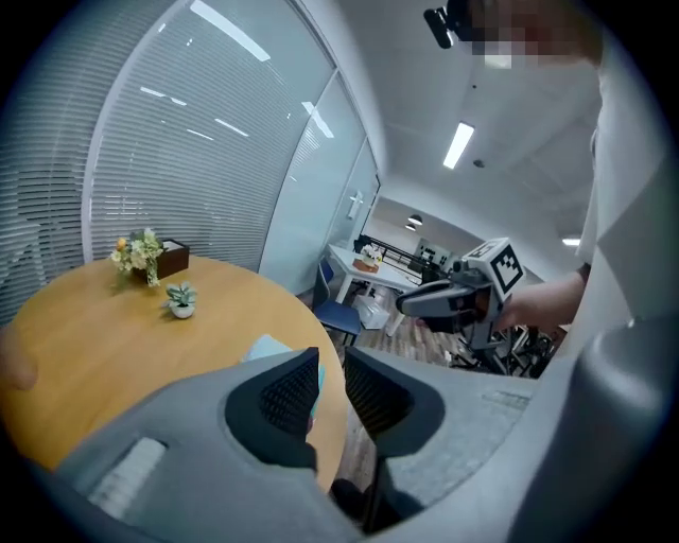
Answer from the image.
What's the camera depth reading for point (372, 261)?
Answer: 1575 mm
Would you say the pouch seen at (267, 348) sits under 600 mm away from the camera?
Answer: yes
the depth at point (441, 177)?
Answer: 3632 mm
